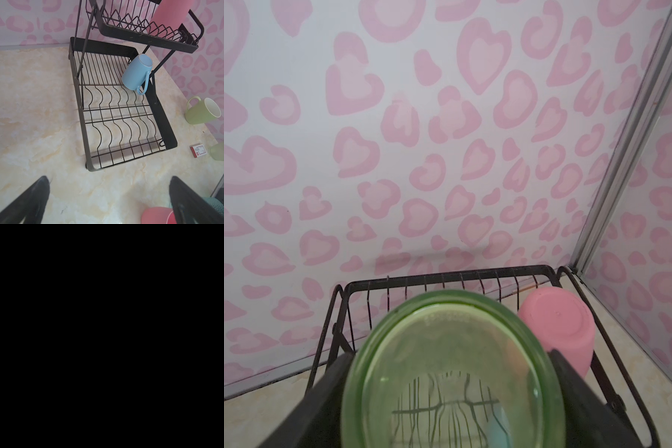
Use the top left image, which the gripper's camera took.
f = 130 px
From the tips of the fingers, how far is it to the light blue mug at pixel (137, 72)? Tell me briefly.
The separation between the fingertips and the light blue mug at pixel (137, 72) measures 15.2 inches.
